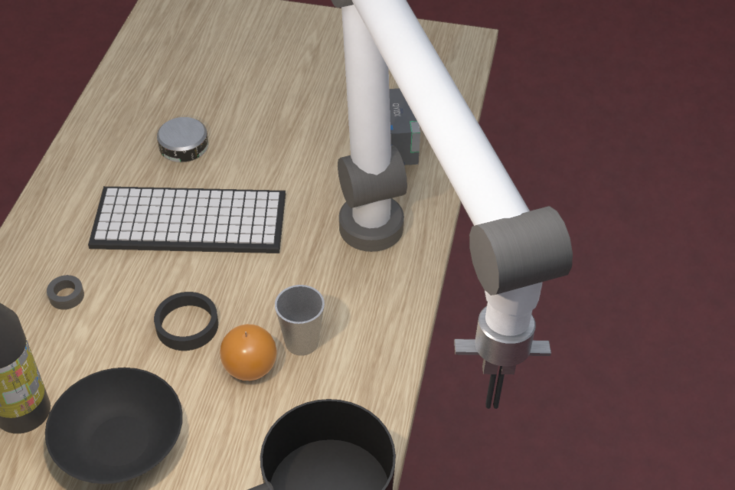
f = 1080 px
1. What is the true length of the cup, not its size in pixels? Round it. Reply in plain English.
Somewhere around 0.1 m.
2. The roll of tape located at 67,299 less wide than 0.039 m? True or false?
false
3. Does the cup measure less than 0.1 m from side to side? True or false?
true
